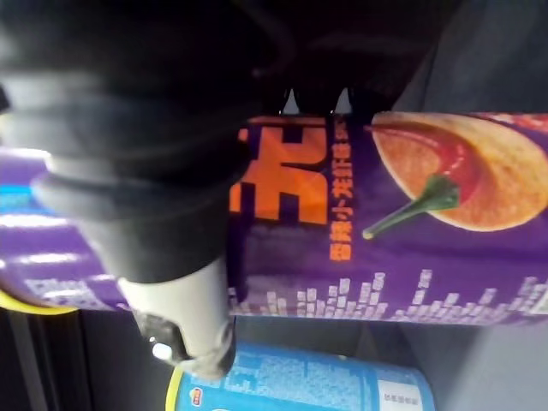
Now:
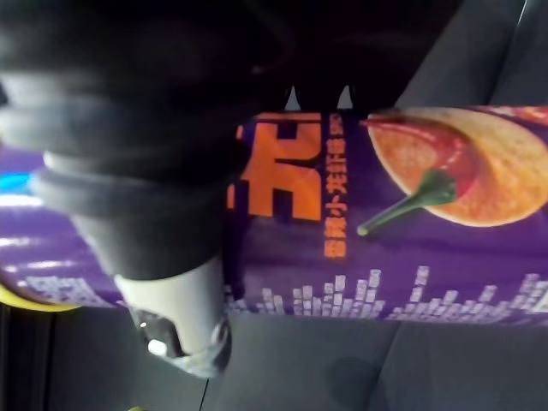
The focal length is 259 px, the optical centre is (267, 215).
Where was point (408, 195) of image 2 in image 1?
moved
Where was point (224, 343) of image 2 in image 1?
on the gripper
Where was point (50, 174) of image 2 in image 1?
on the gripper
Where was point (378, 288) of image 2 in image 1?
moved
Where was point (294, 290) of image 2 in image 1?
moved
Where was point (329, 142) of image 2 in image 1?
moved
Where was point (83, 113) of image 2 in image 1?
on the gripper
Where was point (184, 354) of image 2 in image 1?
on the gripper
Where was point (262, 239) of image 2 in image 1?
moved
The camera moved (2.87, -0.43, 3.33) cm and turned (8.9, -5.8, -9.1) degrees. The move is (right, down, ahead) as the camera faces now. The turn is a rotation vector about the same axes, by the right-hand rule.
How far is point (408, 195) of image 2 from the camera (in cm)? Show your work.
In image 1: it moved, so can't triangulate
Depth by eye ~ 7.3 cm
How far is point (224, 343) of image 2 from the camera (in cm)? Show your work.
In image 1: it moves with the camera, so can't triangulate
Depth by eye ~ 8.2 cm
